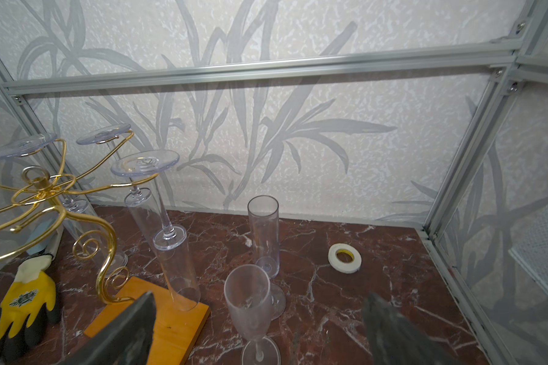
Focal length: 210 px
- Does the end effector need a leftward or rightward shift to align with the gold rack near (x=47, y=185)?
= left
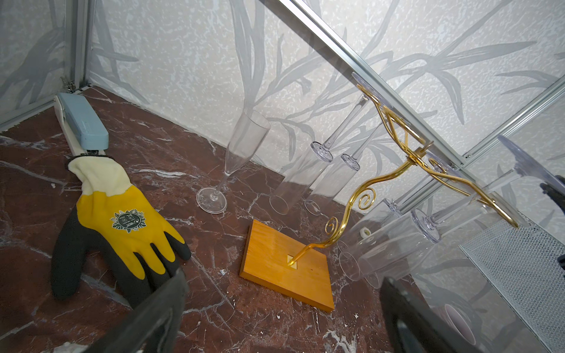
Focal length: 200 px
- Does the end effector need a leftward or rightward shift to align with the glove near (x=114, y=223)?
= left
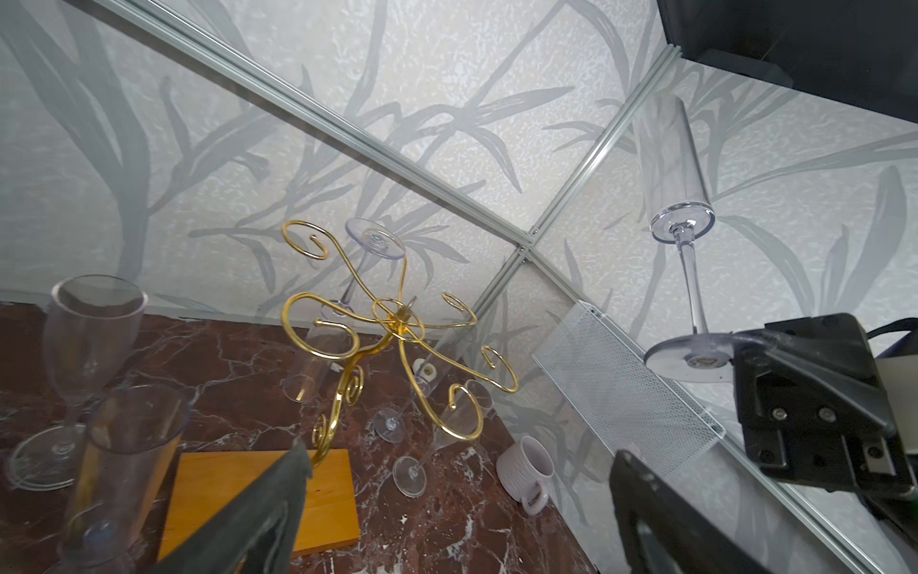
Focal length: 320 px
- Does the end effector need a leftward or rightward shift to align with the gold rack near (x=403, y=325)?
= left
